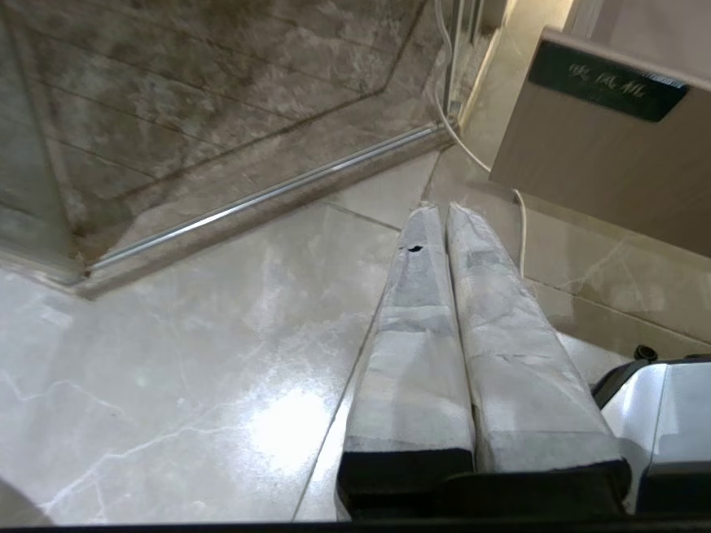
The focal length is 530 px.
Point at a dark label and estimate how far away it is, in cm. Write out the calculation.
Position in the image: (607, 82)
Edge pixels: (533, 59), (675, 106)
Size in pixels = √((675 - 533)² + (106 - 59)²) = 150 px
Physical size ≈ 9.8 cm
Depth = focal length · physical size / size in pixels = 530 · 9.8 / 150 = 34.6 cm
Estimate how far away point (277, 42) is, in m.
0.811
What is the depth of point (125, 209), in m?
0.748
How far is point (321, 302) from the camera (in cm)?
73.0
